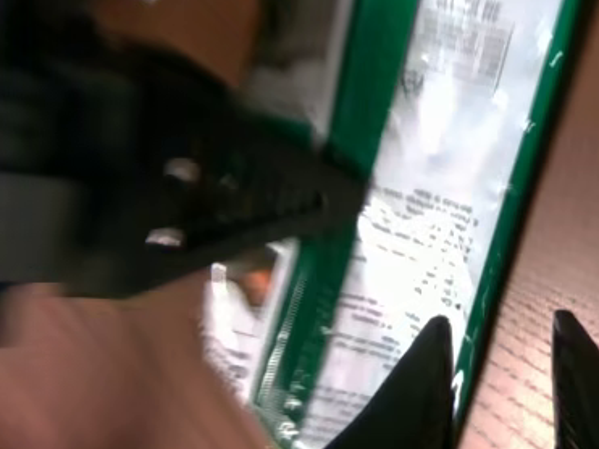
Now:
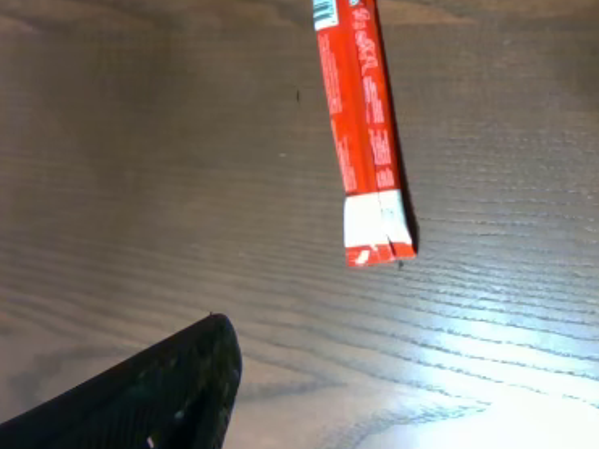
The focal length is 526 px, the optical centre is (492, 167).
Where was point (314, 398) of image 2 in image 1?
out of view
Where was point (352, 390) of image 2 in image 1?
out of view
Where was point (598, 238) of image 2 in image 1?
out of view
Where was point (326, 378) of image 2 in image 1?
out of view
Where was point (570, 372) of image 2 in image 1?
out of view
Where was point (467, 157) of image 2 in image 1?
out of view
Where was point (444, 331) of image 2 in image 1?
out of view
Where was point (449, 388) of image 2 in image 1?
out of view
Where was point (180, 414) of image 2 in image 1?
on the gripper
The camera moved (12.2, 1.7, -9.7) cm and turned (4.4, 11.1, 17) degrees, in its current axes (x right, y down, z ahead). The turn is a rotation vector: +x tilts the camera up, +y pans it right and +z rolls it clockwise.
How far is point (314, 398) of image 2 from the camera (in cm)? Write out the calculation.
In image 1: out of view, so can't triangulate
Depth ~ 26.6 cm
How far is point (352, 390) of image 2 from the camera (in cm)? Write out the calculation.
In image 1: out of view, so can't triangulate
Depth ~ 26.1 cm
